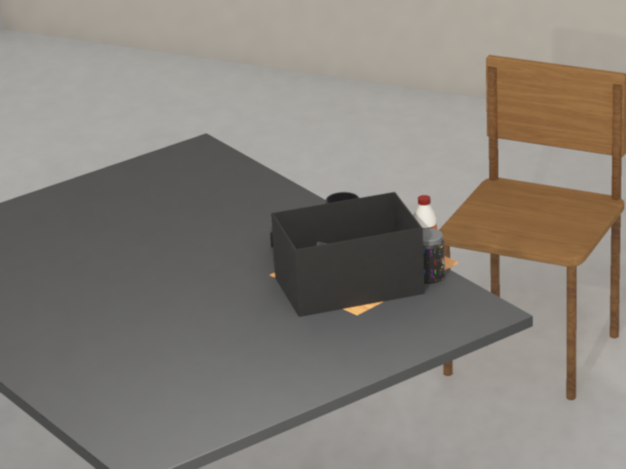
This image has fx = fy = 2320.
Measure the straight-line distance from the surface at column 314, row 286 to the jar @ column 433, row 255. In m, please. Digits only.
0.30
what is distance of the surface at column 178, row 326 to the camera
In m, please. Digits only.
5.23
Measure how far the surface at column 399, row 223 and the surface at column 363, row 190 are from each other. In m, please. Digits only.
2.50
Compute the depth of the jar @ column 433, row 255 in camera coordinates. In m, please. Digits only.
5.32
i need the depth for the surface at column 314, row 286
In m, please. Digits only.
5.22
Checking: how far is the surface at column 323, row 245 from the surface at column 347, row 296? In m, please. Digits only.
0.15
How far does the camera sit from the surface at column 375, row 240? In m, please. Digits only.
5.22
